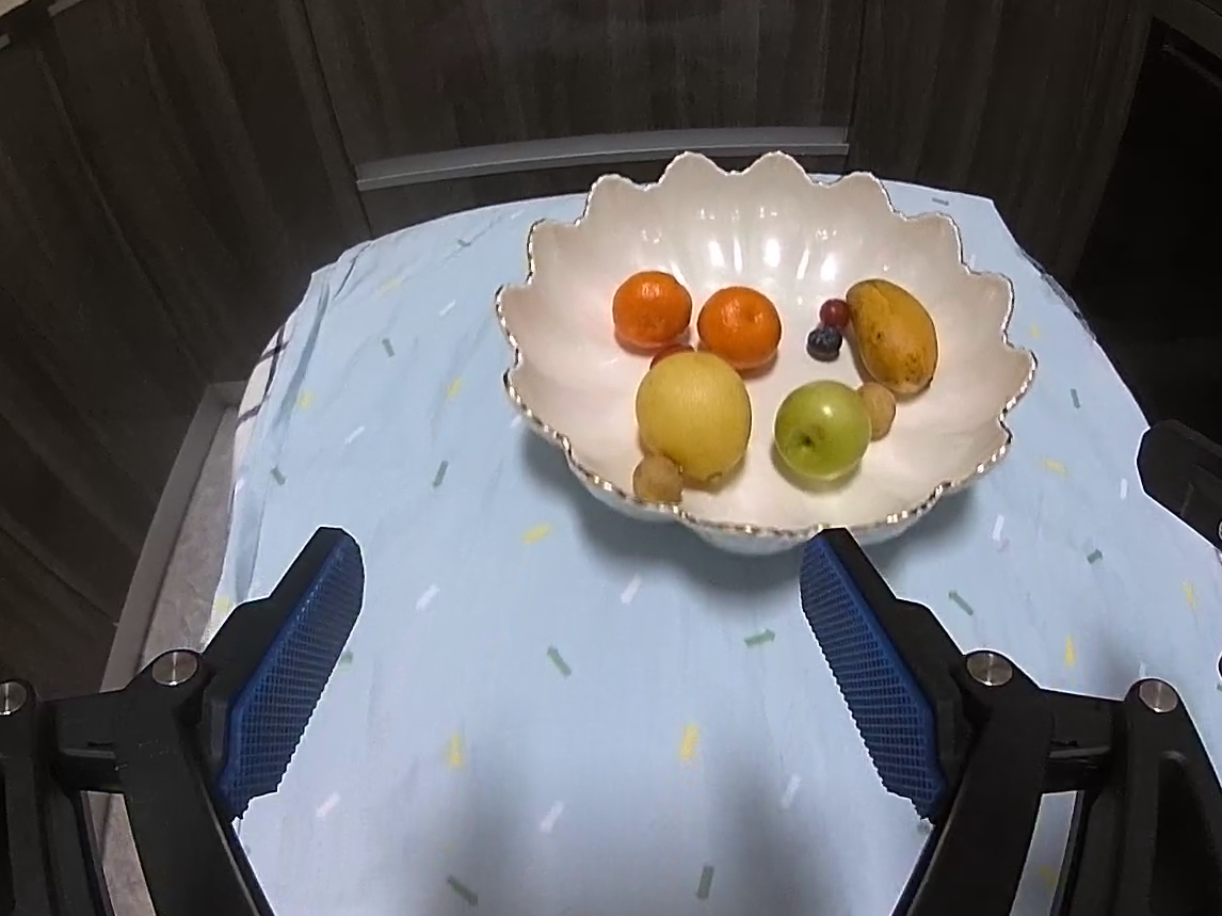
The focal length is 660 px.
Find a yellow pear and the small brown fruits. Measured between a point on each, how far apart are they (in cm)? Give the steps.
Yellow pear: pixel (693, 416), depth: about 29.0 cm
Small brown fruits: pixel (659, 480), depth: about 28.3 cm
Gap across the image: about 3.2 cm
Depth gap = 29.0 - 28.3 = 0.7 cm
Straight-line distance = sqrt(gap across the image^2 + depth gap^2) = sqrt(3.2^2 + 0.7^2) = 3.3 cm
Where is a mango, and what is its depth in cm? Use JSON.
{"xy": [894, 336], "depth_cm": 32.4}
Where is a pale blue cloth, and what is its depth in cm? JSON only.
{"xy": [547, 704], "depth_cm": 24.9}
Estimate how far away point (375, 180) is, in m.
0.716
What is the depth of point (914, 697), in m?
0.068
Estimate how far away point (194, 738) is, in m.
0.060
